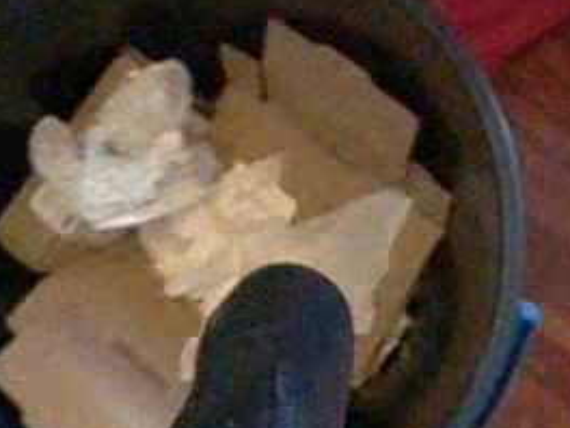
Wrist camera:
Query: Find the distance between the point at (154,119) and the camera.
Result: 48.8cm.
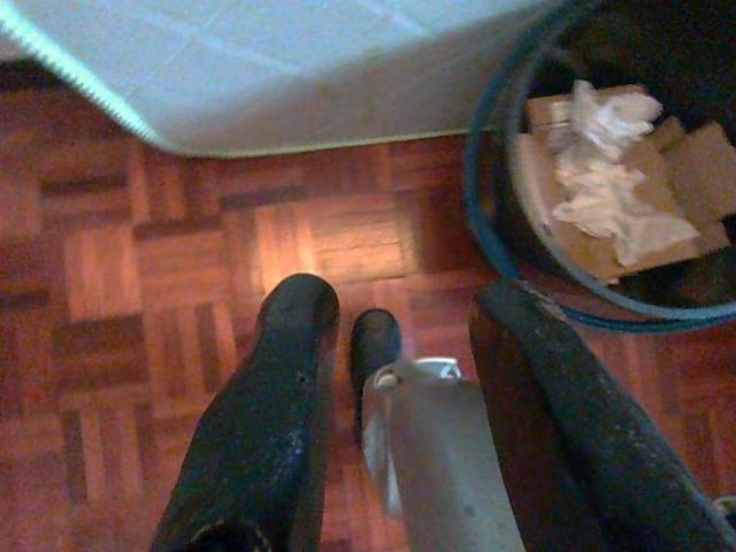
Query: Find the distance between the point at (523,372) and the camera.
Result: 7.2cm.
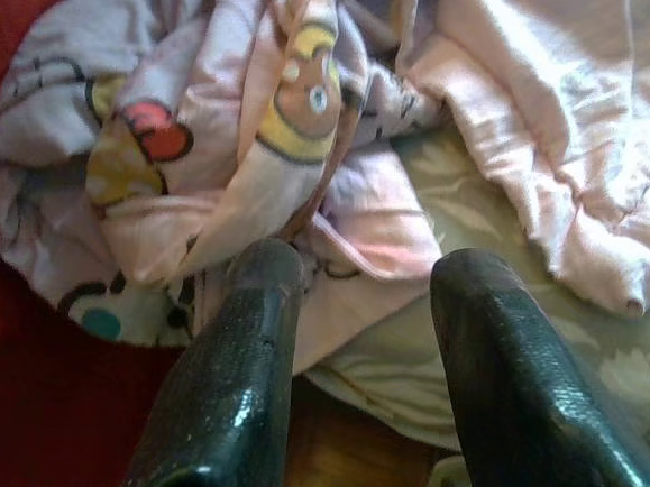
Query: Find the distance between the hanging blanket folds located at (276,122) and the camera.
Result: 20.8cm.
